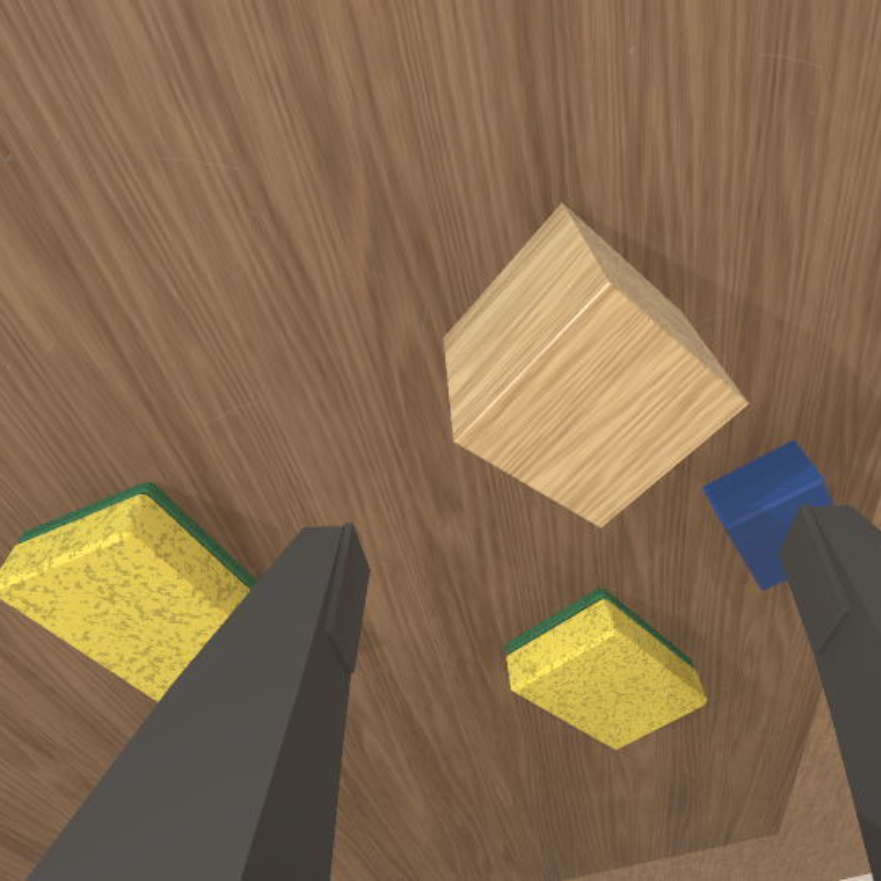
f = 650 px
Please report the left/right offset of the block at (581, 374) from the gripper. I need it in centimeters. Just the number. Use signs: + is right. Answer: +0.6
Give me the side offset to the block at (765, 506), measured from the fingertips. I need it in centimeters. Just the number. Count right as positive. Answer: +8.8
Gripper tips nearest to the sponge at (126, 584) or the spot at pixel (562, 349)? Answer: spot at pixel (562, 349)
Which side of the fingers is the sponge at (604, 671) on, and how far over (centimeters)? Just the number. Use signs: + is right. Answer: +3.0
